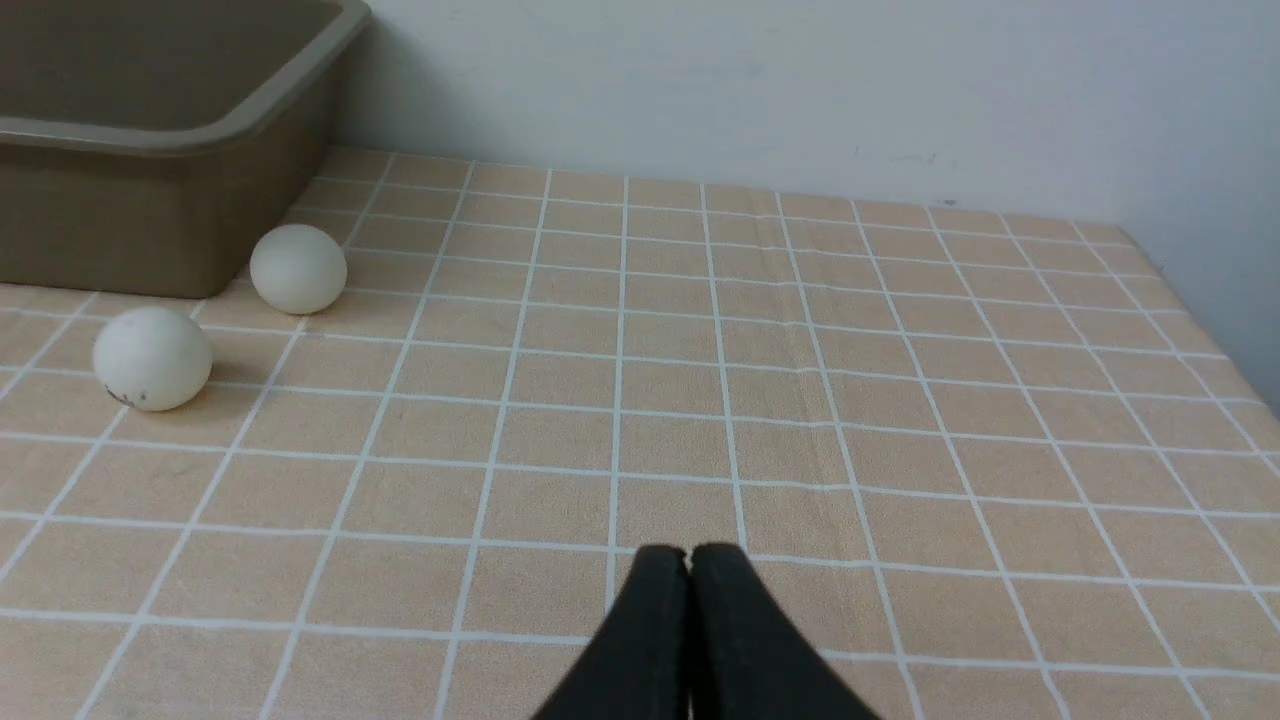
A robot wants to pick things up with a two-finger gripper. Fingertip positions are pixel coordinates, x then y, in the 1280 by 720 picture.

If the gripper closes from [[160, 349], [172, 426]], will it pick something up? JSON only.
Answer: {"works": true}

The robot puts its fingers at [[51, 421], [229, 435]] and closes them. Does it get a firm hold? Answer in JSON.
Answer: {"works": false, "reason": "misses"}

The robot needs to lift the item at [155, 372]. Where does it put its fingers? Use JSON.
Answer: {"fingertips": [[83, 365], [236, 407]]}

